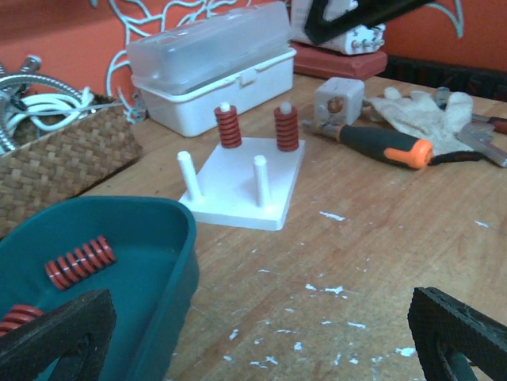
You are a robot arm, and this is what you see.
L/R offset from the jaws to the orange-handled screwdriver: Right by 15 centimeters
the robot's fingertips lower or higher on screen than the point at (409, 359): Higher
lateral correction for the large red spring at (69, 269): Left
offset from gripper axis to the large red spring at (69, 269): Left by 17 centimeters and down by 11 centimeters
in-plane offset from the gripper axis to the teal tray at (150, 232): Left by 10 centimeters and down by 9 centimeters
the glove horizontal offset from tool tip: Right by 22 centimeters
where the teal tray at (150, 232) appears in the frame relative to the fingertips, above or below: Above
